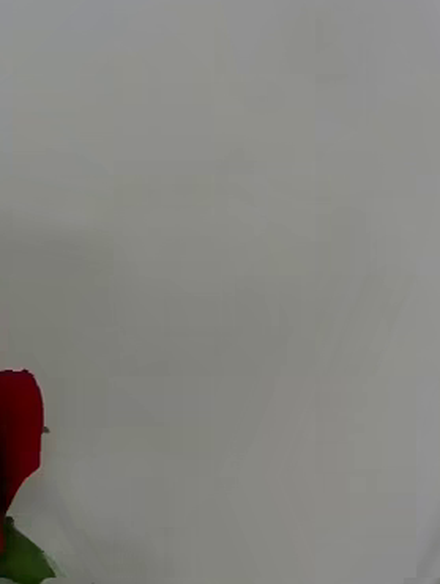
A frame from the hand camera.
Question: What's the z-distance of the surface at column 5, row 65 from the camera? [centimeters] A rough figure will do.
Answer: 18 cm.

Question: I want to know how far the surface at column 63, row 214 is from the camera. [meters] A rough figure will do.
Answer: 0.19 m.

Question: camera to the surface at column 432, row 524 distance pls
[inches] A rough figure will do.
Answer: 10 in.

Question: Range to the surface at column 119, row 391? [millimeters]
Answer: 194 mm.

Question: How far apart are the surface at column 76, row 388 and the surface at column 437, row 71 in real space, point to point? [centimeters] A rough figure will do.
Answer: 17 cm.

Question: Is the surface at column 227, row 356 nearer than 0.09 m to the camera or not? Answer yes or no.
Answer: No.

